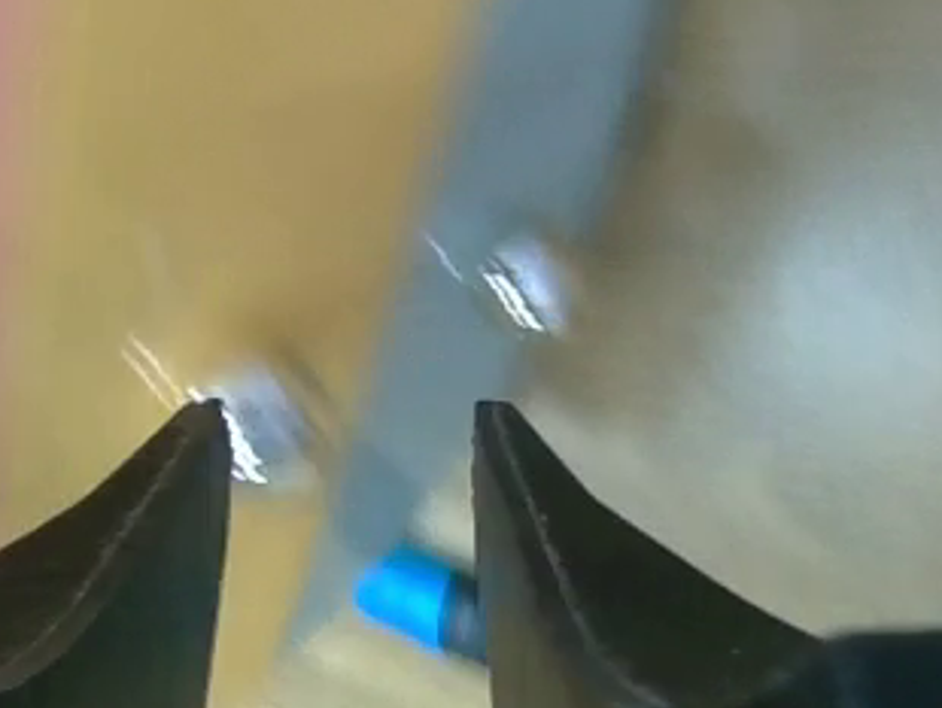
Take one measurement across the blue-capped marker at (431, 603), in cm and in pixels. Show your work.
Real size ~ 2.6 cm
Edge pixels: (413, 640), (451, 564)
Apparent size = sqrt((451 - 413)**2 + (640 - 564)**2) = 85 px
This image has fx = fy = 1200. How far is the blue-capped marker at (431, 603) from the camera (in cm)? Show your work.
Distance = focal length * real size / apparent size = 1200 * 2.6 / 85 = 36.7 cm
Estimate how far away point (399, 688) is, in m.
0.385
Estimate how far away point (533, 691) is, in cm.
8.7
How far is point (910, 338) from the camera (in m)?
0.251
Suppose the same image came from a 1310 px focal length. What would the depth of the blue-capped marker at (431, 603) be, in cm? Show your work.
Distance = focal length * real size / apparent size = 1310 * 2.6 / 85 = 40.1 cm
